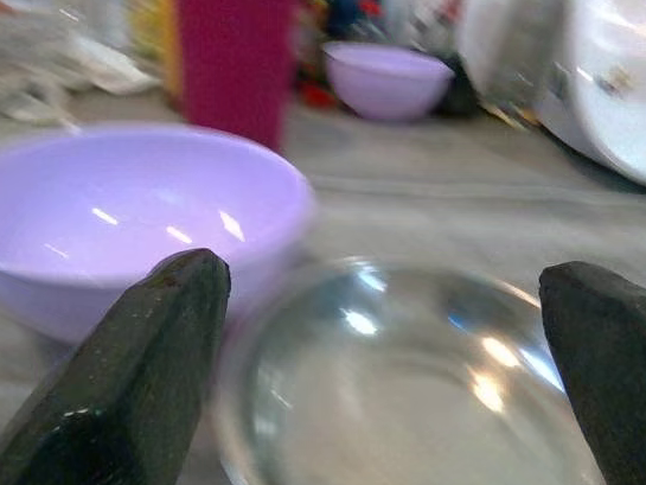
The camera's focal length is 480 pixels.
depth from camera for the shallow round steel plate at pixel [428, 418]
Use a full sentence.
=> The camera depth at the shallow round steel plate at pixel [428, 418] is 18.6 cm.
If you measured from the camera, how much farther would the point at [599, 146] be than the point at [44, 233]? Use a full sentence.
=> Measured from the camera, the point at [599, 146] sits behind the point at [44, 233] by 20.4 cm.
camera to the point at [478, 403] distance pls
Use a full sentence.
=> Measured from the camera, the point at [478, 403] is 19.2 cm away.
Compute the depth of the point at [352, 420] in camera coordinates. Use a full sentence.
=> The camera's distance to the point at [352, 420] comes out to 18.1 cm.
